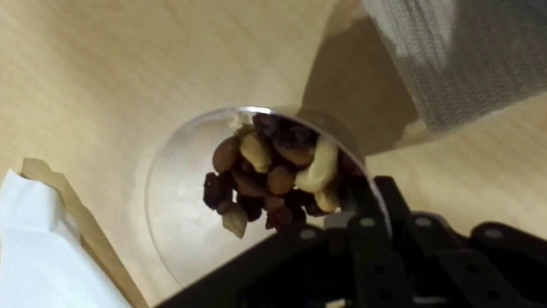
what depth is the spot at <443, 61> at
Roughly is fine. Reply in plain English.
Depth: 20 cm.

How far is the spot at <535, 21> from me, looking through this camera? Roughly is fine. Reply in plain English.
About 19 cm from the camera.

Depth estimate for the spot at <540, 0>, please. Roughly is fine. Reply in plain English.
The camera is 18 cm from the spot at <540, 0>.

So how far away from us is the spot at <407, 92> in this picture? Roughly is fine. Reply in plain English.
It's about 22 cm away.

delta depth the spot at <402, 164> vs the spot at <530, 96>? Roughly is fine. Reply in plain English.
Just about 4 cm.

